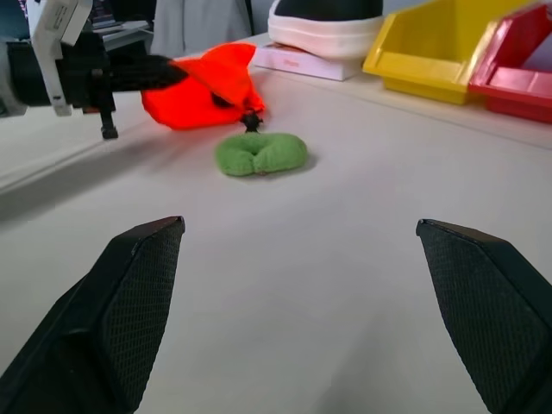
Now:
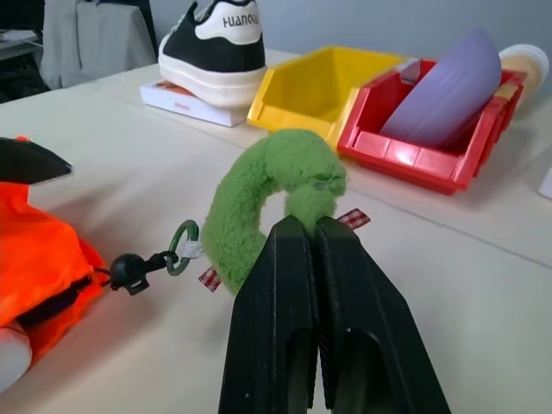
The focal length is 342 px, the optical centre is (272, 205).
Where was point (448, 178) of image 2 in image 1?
out of view
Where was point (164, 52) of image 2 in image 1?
[275, 13]
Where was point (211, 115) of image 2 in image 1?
[322, 70]
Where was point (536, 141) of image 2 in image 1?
out of view
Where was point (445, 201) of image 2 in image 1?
out of view
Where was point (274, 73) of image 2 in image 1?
[395, 18]
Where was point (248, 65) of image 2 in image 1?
[367, 11]
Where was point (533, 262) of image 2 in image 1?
out of view
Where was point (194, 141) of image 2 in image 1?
[306, 92]
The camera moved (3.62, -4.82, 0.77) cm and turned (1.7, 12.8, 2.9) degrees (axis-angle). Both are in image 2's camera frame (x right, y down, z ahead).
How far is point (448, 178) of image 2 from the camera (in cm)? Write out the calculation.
In image 1: out of view, so can't triangulate
Depth ≈ 28.4 cm
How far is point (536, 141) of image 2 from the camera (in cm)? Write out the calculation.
In image 1: out of view, so can't triangulate
Depth ≈ 37.7 cm
